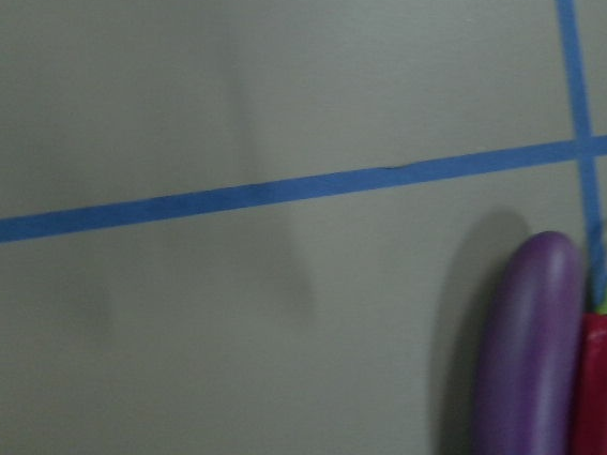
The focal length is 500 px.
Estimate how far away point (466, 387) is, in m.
0.240
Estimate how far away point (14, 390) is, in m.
0.208
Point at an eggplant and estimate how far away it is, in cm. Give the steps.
Location: (531, 336)
Edges: (482, 339), (578, 350)
Size in pixels = sqrt((578 - 482)**2 + (350 - 339)**2) = 97 px
Real size ~ 4.3 cm
Depth = focal length * real size / size in pixels = 500 * 4.3 / 97 = 22.2 cm
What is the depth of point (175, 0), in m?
0.218
